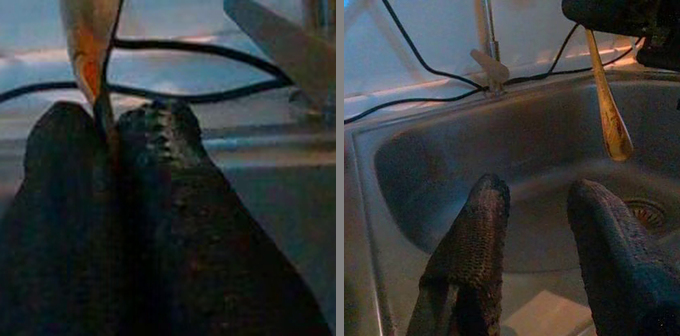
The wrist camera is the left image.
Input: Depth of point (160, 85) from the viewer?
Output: About 41.8 cm.
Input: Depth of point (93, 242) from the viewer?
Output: About 6.9 cm.
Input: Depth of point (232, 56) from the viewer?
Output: About 38.9 cm.
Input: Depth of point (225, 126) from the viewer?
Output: About 38.2 cm.
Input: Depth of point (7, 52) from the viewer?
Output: About 44.4 cm.
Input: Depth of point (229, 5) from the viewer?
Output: About 32.6 cm.
